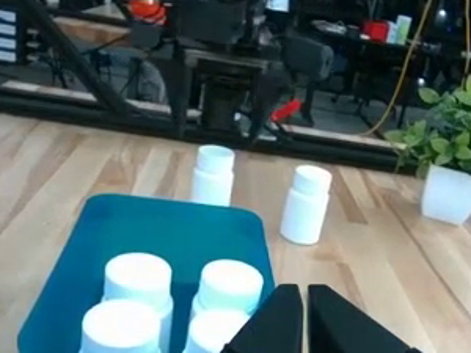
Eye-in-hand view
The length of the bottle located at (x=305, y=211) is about 0.076m.
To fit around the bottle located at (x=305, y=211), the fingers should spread 0.039m.
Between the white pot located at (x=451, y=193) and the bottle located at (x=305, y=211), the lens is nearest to the bottle.
